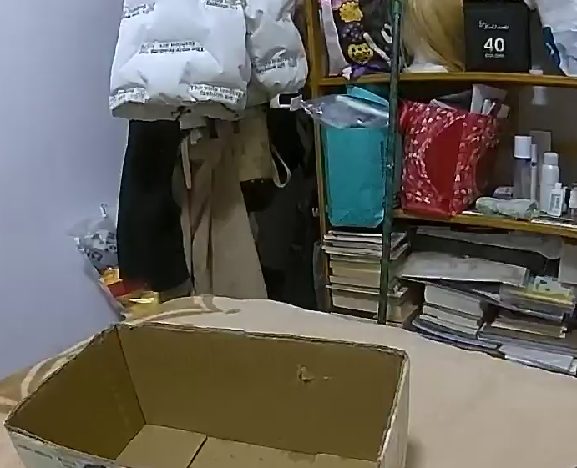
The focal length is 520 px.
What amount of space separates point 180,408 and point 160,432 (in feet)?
0.124

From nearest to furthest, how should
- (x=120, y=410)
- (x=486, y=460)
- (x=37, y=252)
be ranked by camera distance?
1. (x=486, y=460)
2. (x=120, y=410)
3. (x=37, y=252)

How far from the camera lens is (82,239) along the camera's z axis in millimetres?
1317

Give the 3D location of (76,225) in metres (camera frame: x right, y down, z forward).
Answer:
(-0.596, -0.040, 1.369)

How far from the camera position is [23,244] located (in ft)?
4.154

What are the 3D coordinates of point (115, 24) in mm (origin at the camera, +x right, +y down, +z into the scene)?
(-518, -636, 1393)

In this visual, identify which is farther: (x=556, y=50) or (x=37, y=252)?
(x=37, y=252)

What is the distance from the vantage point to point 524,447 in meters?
0.373

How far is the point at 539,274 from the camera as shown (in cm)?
109.7

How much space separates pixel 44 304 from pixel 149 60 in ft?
2.430

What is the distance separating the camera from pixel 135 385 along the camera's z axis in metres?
0.424

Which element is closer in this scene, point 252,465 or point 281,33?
point 252,465

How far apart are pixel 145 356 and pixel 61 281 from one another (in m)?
1.082

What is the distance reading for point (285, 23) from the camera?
111.9 centimetres

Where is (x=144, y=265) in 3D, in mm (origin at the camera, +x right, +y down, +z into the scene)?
(-372, 74, 1301)

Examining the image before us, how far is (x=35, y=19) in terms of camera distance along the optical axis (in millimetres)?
1211

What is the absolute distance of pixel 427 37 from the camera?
3.576 ft

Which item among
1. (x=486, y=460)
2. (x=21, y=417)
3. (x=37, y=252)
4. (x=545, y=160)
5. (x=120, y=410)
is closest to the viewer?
(x=21, y=417)

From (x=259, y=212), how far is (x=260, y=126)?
22.8 cm

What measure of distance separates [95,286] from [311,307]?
2.076 ft

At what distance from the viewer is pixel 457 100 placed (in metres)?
1.072

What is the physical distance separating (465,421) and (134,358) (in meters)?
0.297
